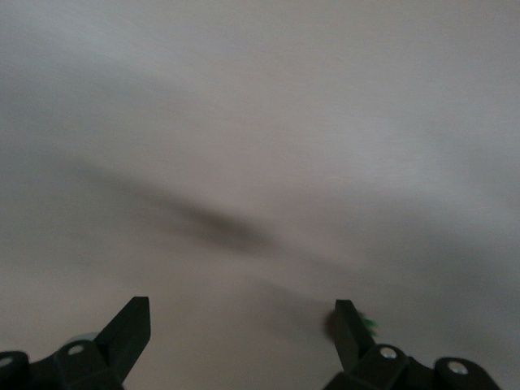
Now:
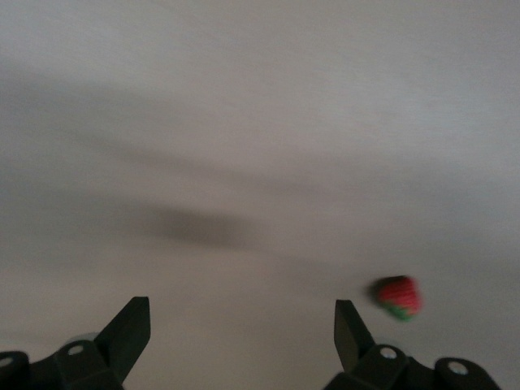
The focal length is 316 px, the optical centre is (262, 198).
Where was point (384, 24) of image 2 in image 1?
[416, 130]
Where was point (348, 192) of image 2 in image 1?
[351, 283]
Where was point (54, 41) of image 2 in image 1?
[83, 85]
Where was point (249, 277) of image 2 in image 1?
[235, 351]
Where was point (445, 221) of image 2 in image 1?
[443, 327]
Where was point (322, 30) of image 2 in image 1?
[355, 124]
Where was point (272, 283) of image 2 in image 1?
[257, 362]
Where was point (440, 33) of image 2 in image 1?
[468, 148]
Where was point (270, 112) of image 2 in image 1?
[289, 192]
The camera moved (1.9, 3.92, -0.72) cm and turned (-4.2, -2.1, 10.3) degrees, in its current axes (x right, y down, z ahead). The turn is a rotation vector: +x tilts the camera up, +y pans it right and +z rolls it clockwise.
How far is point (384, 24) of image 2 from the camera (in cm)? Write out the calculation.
In image 1: (416, 130)
Lens distortion: small
Corrected for the turn = (416, 130) rotated by (4.2, 2.1, -10.3) degrees = (417, 75)
Parallax in y = 75 - 24 = 51 px
Pixels from centre = 75 - 198 = -123 px
Depth = (focal length · move down - pixels from centre · move ahead) / parallax = (316 · 3.92 - (-123) · (-0.72)) / 51 = (1238.72 - 88.56) / 51 = 1150.16 / 51 = 22.6 cm
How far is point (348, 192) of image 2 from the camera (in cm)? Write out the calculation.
In image 1: (351, 283)
Lens distortion: small
Corrected for the turn = (351, 283) rotated by (4.2, 2.1, -10.3) degrees = (374, 241)
Parallax in y = 241 - 192 = 49 px
Pixels from centre = 241 - 198 = 43 px
Depth = (focal length · move down - pixels from centre · move ahead) / parallax = (316 · 3.92 - 43 · (-0.72)) / 49 = (1238.72 - (-30.96)) / 49 = 1269.68 / 49 = 25.9 cm
